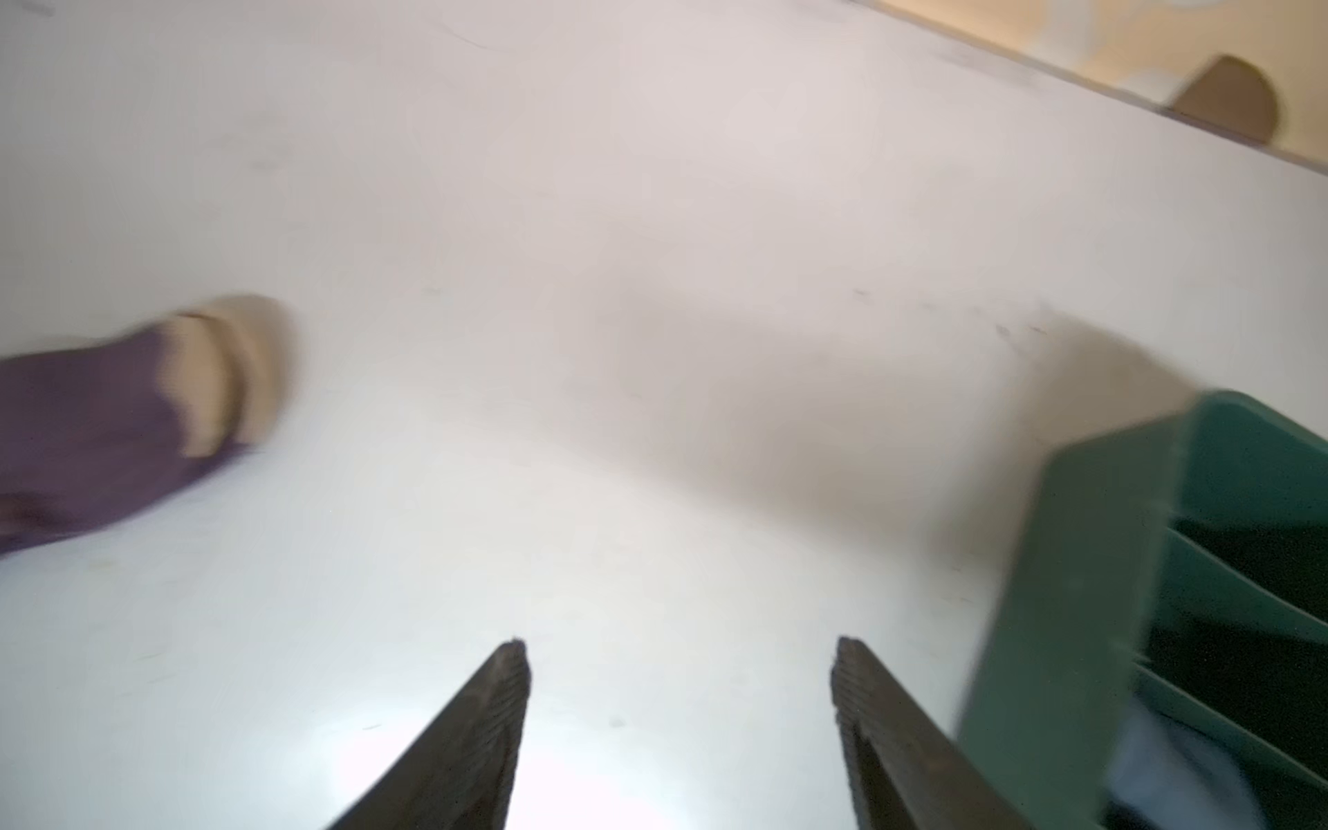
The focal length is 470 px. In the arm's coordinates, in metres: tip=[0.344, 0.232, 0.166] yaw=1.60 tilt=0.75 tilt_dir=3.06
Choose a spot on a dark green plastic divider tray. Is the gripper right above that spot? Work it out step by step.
Dark green plastic divider tray: pixel (1187, 566)
Spot straight below the gripper: (645, 594)
Offset right in the picture ≈ 0.260 m
Offset up in the picture ≈ 0.011 m
Picture right, in the arm's axes = (cos(yaw), sin(yaw)) = (cos(1.60), sin(1.60)) = (-0.029, 1.000)
Picture up, in the arm's axes = (-sin(yaw), cos(yaw)) = (-1.000, -0.029)
Move = offset right · picture right + offset up · picture up = 0.260 · (-0.029, 1.000) + 0.011 · (-1.000, -0.029) = (-0.019, 0.260) m
New position = tip + move = (0.344, 0.232) + (-0.019, 0.260) = (0.325, 0.492) m
Distance to move = √((-0.019)² + 0.260²) = 0.261 m
Lined up (within 0.02 m)? 0.261 ≥ 0.02, so no
